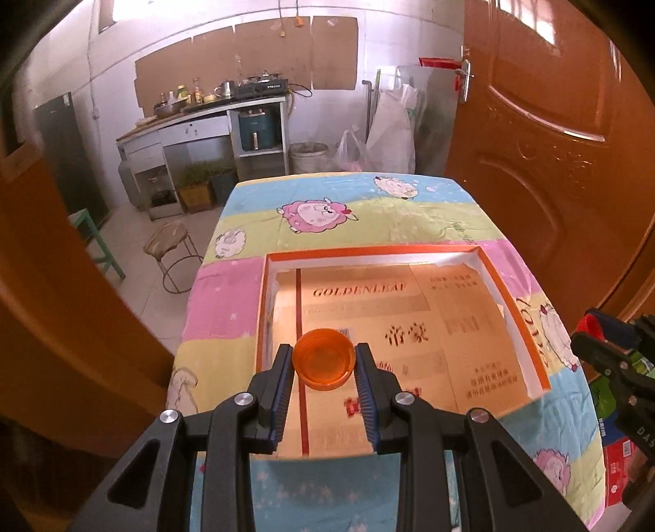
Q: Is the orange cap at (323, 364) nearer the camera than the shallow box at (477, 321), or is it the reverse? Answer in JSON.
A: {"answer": "orange cap"}
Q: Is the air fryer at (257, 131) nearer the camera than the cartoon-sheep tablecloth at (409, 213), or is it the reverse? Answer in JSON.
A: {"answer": "cartoon-sheep tablecloth"}
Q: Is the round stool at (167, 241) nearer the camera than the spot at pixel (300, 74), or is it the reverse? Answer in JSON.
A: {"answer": "round stool at (167, 241)"}
